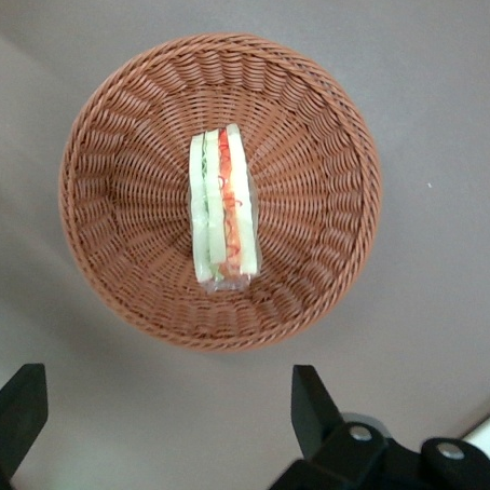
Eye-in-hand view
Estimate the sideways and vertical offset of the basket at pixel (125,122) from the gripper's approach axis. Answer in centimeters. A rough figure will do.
You'd move 6 centimeters left and 12 centimeters up.
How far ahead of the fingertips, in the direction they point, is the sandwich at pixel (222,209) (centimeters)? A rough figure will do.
Around 18 centimeters to go.
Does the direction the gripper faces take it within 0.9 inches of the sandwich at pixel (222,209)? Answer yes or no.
no
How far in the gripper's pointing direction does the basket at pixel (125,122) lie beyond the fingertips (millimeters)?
261 millimeters along the approach axis.
